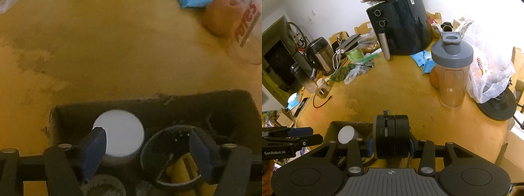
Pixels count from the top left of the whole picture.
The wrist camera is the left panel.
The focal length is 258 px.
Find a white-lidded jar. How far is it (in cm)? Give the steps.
Position in the image: (119, 133)
Edges: (113, 109), (127, 163)
Size in the image = √((127 − 113)² + (163 − 109)²) = 56 px
Physical size ≈ 5.8 cm
Distance from the camera = focal length × physical size ÷ size in the image = 258 × 5.8 ÷ 56 = 26.7 cm
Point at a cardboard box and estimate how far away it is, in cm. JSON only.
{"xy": [250, 118], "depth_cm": 29.6}
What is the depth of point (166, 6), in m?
0.506
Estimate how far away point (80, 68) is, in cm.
37.7
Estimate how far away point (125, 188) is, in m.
0.246
